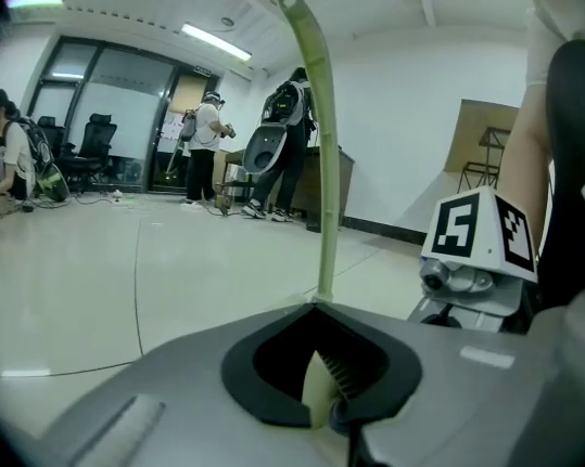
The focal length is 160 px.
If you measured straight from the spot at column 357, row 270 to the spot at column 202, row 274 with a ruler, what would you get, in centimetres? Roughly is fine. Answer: Roughly 50 centimetres
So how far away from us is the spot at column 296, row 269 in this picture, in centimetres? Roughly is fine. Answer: Roughly 52 centimetres
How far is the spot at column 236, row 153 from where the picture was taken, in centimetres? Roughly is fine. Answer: Roughly 233 centimetres
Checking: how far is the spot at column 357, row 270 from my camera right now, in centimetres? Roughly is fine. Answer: Roughly 56 centimetres
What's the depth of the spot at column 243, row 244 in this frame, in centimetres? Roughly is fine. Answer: Roughly 68 centimetres
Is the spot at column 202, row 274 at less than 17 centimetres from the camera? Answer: No
